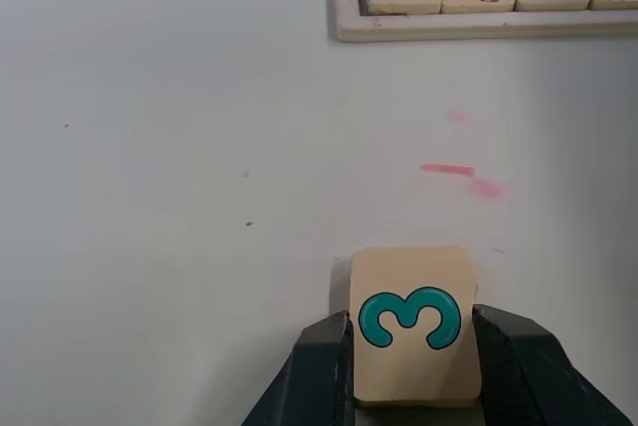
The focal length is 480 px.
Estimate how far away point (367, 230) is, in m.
0.121
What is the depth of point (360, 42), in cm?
16.6
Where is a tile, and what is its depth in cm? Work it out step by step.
Position in the image: (411, 293)
Edges: (412, 248), (416, 403)
Size in the image = √((416 - 412)² + (403 - 248)²) = 155 px
Real size ≈ 3.3 cm
Depth = focal length · real size / size in the image = 480 · 3.3 / 155 = 10.2 cm
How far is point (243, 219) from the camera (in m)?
0.122
